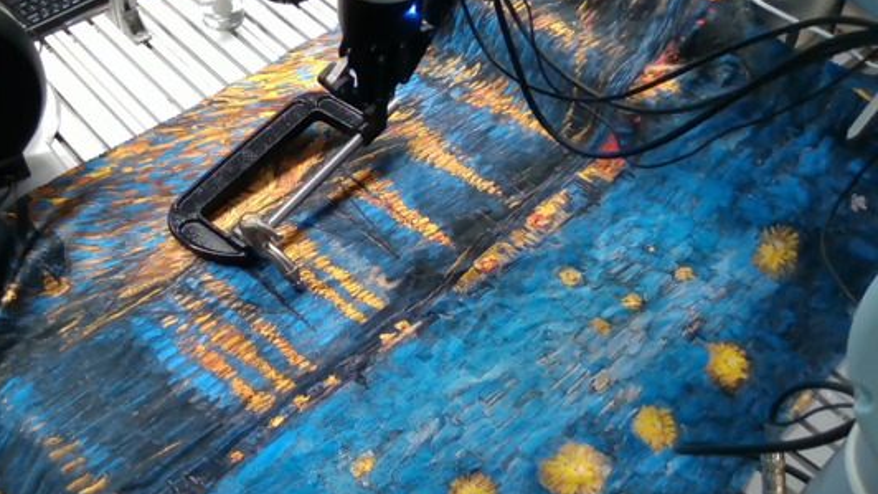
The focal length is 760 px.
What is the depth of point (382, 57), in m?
0.68
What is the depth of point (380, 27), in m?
0.63
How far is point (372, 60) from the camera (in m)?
0.68
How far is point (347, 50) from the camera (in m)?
0.67
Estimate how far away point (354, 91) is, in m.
0.69
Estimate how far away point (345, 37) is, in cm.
65.9
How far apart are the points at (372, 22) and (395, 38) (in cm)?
2.7
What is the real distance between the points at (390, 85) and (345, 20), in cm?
9.7
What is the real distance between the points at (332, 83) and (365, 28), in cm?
5.9
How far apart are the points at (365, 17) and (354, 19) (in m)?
0.01
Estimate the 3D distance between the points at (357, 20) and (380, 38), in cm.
2.5
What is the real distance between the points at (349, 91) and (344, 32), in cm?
5.4
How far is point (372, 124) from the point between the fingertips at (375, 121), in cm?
1.6
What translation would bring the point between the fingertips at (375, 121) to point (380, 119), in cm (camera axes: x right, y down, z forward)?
0.4, 0.2, -1.8
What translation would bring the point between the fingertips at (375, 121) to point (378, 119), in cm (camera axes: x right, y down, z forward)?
0.3, 0.2, -2.0
